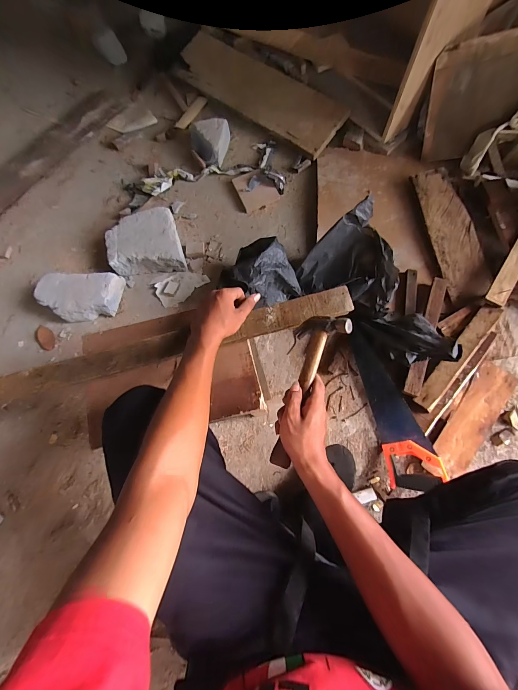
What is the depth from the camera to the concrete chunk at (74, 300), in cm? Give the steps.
Opposite edges: (33, 294), (123, 293)
Actual size parallel to the image plane ≈ 25.0 cm
Apparent size = √((123 − 33)² + (294 − 293)²) = 90 px
Focal length ≈ 300 px
Depth = focal length × actual size ÷ apparent size = 300 × 25.0 ÷ 90 = 83.3 cm
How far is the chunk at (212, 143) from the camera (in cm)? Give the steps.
Opposite edges: (217, 117), (217, 168)
Actual size parallel to the image plane ≈ 16.3 cm
Apparent size = 168 − 117 = 51 px
Depth = focal length × actual size ÷ apparent size = 300 × 16.3 ÷ 51 = 95.9 cm
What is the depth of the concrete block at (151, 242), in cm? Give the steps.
Opposite edges: (106, 254), (179, 236)
Actual size parallel to the image plane ≈ 21.5 cm
Apparent size = √((179 − 106)² + (254 − 236)²) = 75 px
Depth = focal length × actual size ÷ apparent size = 300 × 21.5 ÷ 75 = 86.0 cm
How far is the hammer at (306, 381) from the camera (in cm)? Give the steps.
Opposite edges: (339, 317), (272, 464)
Actual size parallel to the image plane ≈ 25.9 cm
Apparent size = √((339 − 272)² + (464 − 317)²) = 162 px
Depth = focal length × actual size ÷ apparent size = 300 × 25.9 ÷ 162 = 48.0 cm
